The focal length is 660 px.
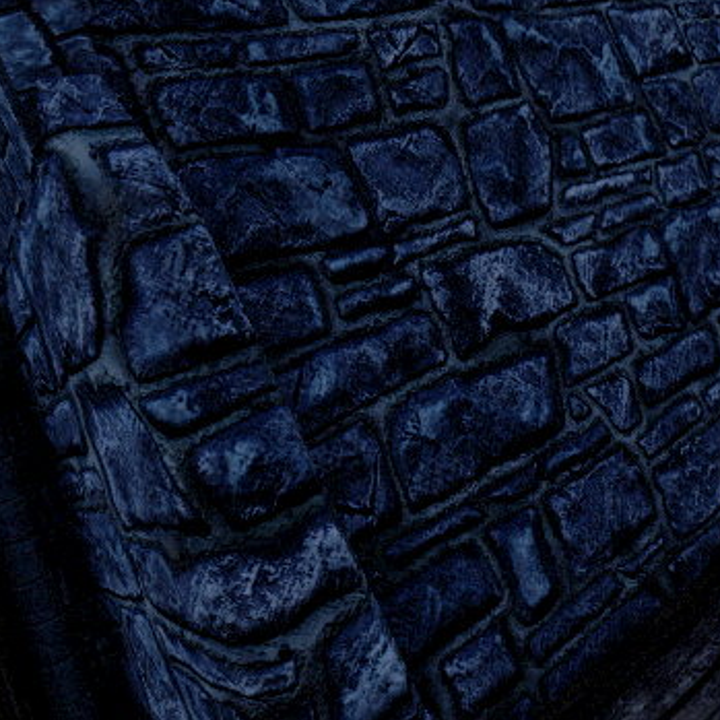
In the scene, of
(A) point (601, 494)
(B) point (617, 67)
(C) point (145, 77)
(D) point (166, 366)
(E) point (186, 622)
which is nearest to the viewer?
(D) point (166, 366)

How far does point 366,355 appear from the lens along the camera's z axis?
2.44 meters

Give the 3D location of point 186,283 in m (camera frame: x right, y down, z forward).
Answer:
(-0.50, -0.22, 1.83)

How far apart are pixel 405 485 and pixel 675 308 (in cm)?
199

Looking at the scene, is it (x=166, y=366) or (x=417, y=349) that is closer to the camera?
(x=166, y=366)

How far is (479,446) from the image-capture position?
2.67 m

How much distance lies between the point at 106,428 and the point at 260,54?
148cm

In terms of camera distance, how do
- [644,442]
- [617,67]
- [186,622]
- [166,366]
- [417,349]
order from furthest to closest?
[617,67] → [644,442] → [417,349] → [186,622] → [166,366]

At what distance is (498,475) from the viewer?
8.83ft

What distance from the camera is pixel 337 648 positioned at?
189cm

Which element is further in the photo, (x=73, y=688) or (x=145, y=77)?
(x=73, y=688)

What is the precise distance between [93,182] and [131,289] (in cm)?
32

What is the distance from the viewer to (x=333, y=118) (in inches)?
101

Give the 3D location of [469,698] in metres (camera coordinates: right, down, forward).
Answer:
(0.37, 1.20, 2.41)

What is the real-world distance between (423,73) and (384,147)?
1.53 feet

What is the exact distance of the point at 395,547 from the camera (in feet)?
7.72

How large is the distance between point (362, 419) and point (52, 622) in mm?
1667

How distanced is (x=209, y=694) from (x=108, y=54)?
6.74 feet

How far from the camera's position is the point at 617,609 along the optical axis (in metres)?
2.93

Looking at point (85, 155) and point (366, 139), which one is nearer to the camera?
point (85, 155)

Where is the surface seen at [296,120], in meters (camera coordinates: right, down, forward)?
(-0.25, -0.90, 2.46)

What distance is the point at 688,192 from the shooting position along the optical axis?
3885mm

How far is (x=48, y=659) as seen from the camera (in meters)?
2.72
